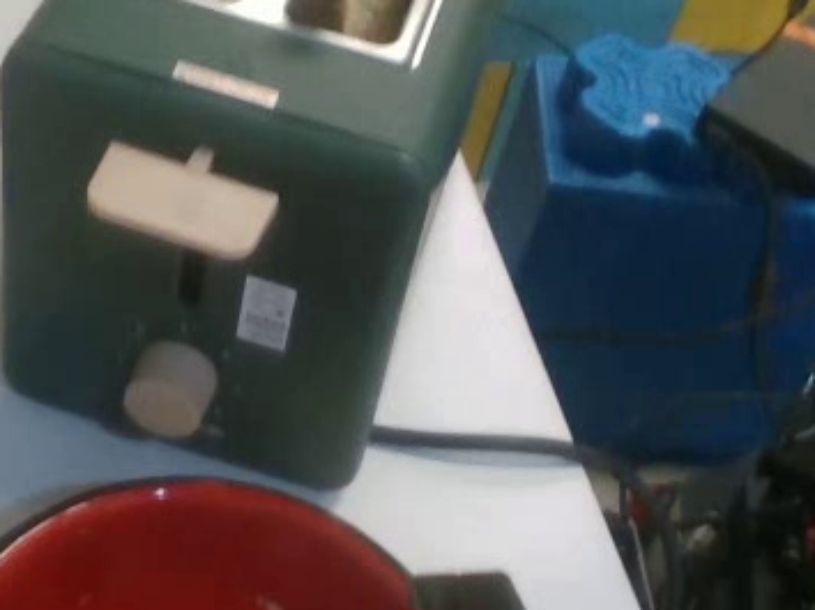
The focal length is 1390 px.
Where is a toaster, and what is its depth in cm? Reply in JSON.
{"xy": [226, 169], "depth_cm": 39.2}
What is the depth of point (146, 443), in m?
0.505
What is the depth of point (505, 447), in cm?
52.0
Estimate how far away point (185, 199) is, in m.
0.379
